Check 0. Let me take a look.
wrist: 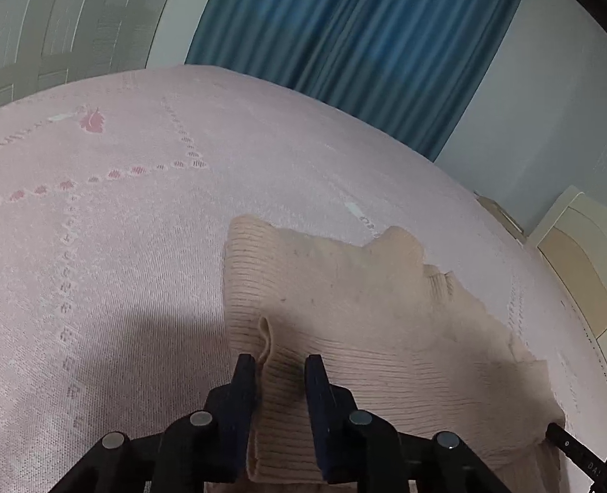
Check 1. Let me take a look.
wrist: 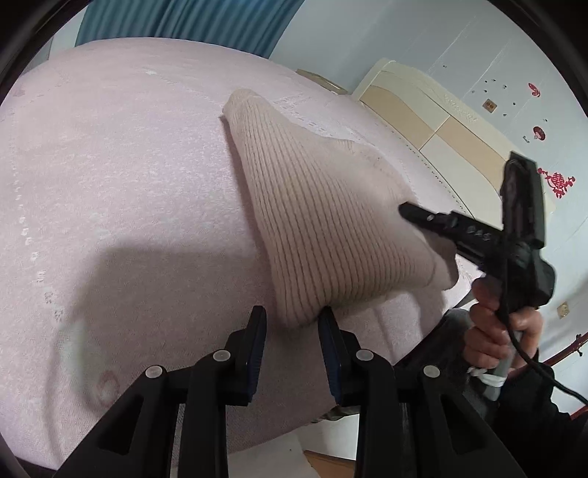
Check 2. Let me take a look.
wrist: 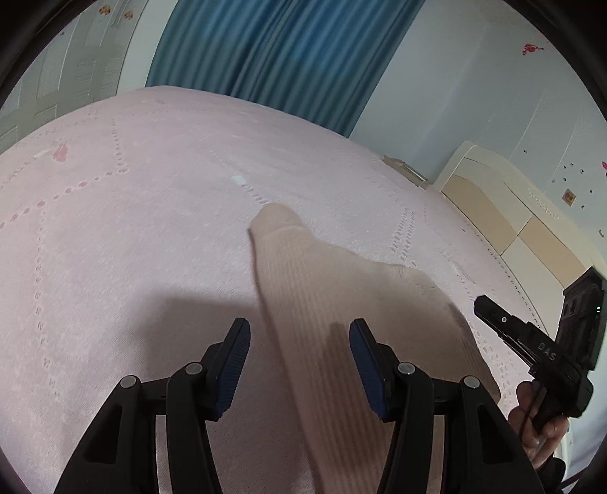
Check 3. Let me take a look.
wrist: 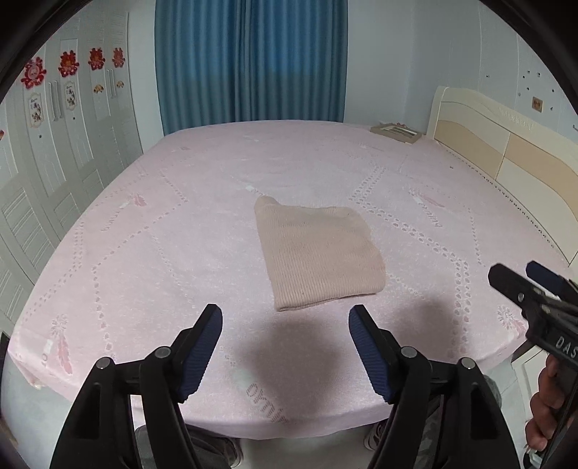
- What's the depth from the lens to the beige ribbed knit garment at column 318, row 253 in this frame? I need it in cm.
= 42.5
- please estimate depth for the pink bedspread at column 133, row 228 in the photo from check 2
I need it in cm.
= 22.8
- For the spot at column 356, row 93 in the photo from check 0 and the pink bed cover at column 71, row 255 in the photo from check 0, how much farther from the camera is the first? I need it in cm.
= 156.8
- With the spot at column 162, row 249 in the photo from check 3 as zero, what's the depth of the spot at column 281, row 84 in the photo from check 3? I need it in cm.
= 120.3
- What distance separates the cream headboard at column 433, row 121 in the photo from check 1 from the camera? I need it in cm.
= 108.5
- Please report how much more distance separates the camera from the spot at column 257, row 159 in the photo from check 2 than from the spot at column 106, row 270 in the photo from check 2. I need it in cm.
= 32.9
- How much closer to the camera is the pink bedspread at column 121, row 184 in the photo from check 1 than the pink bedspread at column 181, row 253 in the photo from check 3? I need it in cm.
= 31.0
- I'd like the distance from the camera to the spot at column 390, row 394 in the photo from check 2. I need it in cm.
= 7.1
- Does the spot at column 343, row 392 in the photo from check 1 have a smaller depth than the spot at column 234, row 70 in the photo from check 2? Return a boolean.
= True
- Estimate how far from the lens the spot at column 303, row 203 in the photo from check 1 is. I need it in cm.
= 15.1
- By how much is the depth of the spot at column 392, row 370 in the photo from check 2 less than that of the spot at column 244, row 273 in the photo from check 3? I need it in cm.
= 32.5
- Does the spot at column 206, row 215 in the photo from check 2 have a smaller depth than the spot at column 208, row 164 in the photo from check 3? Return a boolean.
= True
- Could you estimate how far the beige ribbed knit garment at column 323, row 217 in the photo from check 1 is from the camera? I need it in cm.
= 14.7
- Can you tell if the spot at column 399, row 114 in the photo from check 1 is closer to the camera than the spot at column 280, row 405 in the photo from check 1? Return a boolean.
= False
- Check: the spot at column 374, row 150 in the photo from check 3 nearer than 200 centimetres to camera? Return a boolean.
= True
